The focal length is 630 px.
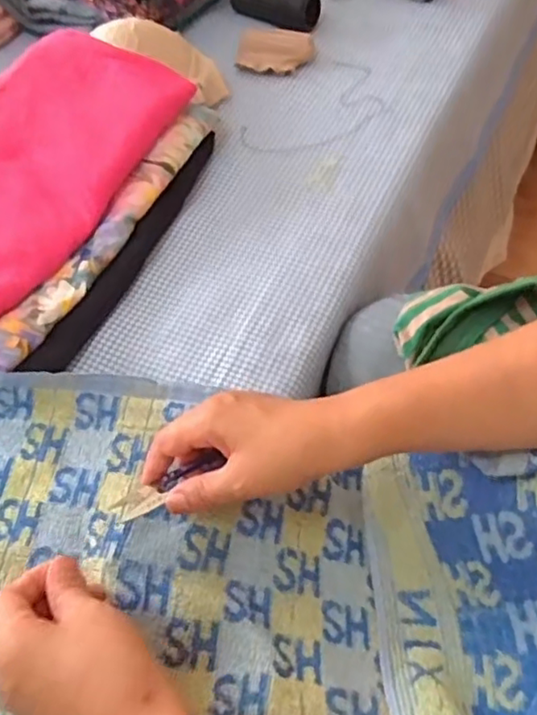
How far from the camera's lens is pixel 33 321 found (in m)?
0.471

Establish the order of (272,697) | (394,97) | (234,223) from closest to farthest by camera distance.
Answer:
(272,697)
(234,223)
(394,97)

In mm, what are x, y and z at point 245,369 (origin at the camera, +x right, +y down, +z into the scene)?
(-17, 9, 477)

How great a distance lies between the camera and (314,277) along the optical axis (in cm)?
52.1

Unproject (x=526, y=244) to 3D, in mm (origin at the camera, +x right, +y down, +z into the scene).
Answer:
(463, -205, 1113)

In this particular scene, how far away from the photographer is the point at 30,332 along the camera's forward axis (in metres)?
0.466

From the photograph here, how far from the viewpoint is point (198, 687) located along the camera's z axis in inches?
14.51

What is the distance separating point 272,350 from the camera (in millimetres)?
487

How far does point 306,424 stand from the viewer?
1.168 feet

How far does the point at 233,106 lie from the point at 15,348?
0.338 m

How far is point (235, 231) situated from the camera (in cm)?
54.8

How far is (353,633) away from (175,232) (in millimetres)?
351

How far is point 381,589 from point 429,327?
0.187m

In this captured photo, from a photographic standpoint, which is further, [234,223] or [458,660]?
[234,223]

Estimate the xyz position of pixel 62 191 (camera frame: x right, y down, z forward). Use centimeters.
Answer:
(-17.5, -14.3, 53.3)

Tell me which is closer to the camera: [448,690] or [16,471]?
[448,690]

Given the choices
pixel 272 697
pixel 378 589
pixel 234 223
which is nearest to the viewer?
pixel 272 697

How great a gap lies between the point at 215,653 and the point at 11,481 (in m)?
0.181

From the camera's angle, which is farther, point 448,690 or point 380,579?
point 380,579

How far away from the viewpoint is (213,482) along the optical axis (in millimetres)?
372

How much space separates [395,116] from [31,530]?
496 mm

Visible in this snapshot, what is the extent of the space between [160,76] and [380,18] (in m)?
0.293

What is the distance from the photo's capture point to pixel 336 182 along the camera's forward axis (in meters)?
0.571
